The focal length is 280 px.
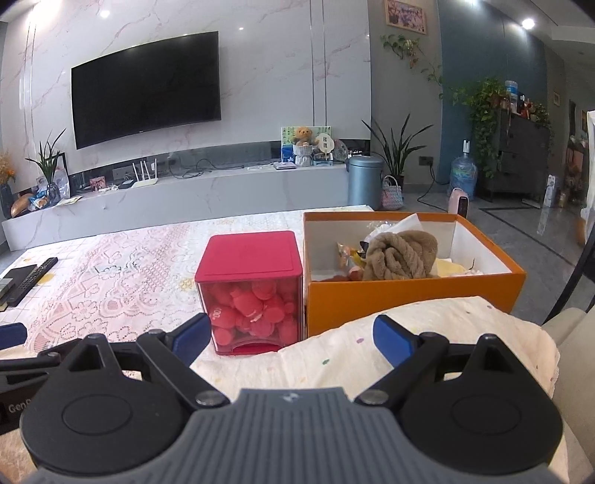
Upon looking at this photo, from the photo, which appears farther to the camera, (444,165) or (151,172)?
(444,165)

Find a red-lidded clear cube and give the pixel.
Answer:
(253,290)

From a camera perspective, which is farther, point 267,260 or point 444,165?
point 444,165

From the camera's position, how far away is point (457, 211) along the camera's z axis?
5.824 ft

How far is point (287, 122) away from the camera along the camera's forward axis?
2.034m

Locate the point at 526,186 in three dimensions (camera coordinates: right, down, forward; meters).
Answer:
(2.771, -0.808, 2.426)

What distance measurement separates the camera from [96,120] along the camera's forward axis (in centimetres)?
157.2

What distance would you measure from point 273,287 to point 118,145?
224.4 centimetres

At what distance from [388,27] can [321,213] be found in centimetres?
244.3

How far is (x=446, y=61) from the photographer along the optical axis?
1.940 meters

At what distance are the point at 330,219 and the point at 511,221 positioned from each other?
7.788 ft

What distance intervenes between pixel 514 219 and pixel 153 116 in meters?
3.139

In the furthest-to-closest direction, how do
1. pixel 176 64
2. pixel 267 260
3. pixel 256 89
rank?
pixel 256 89 > pixel 176 64 > pixel 267 260

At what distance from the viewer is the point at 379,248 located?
1.213 ft

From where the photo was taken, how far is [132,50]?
4.565 feet

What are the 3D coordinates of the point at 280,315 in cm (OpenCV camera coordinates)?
(-1.6, 7.3, 32.7)

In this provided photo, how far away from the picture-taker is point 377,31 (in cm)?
177.9

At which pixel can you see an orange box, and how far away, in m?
(408,290), 0.284 m

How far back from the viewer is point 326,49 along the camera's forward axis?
178.3 cm
